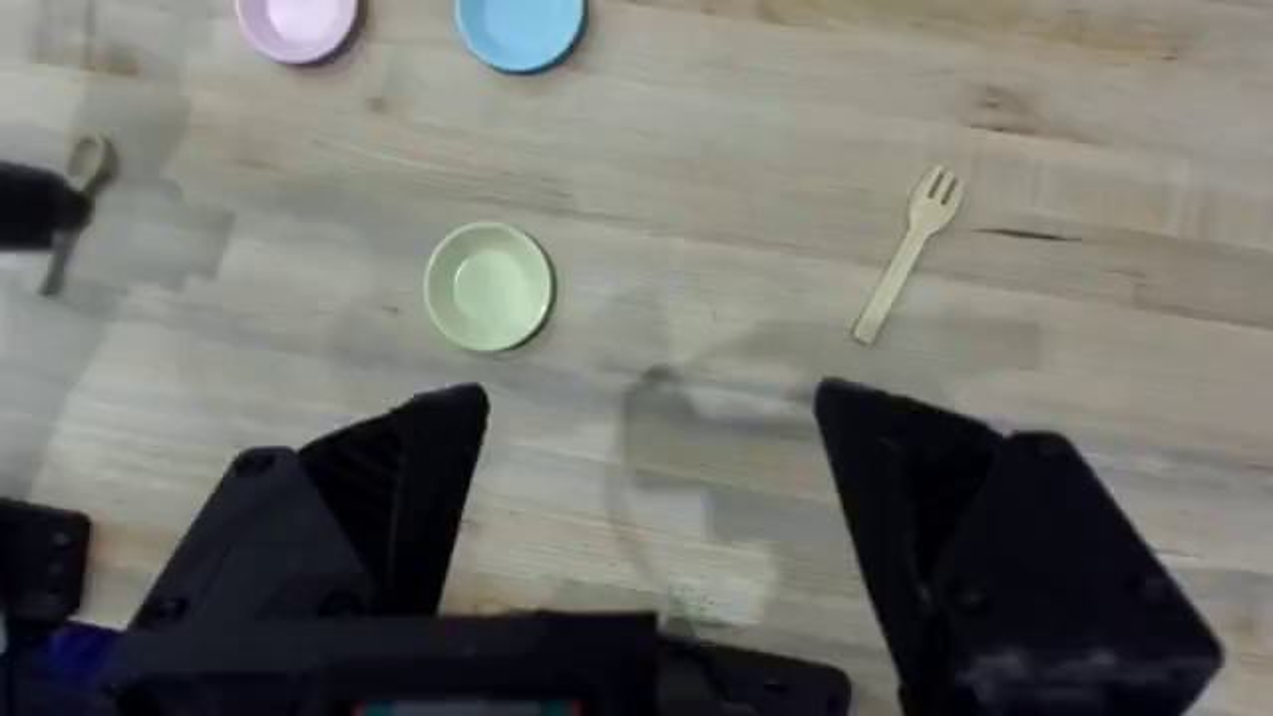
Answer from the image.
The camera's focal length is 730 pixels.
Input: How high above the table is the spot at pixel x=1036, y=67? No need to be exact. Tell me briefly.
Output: Its height is 0 centimetres.
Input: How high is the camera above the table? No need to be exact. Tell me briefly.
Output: The camera is at 45 centimetres.
